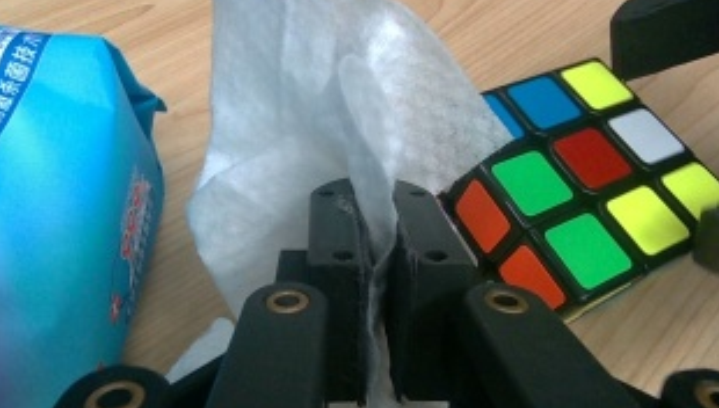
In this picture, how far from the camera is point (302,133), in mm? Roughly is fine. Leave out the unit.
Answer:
95
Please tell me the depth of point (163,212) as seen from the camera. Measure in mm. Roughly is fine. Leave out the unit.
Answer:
158
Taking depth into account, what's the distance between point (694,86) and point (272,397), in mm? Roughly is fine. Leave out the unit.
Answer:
253
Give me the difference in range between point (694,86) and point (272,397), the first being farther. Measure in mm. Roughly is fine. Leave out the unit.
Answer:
185
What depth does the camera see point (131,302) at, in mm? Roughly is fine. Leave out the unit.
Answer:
125
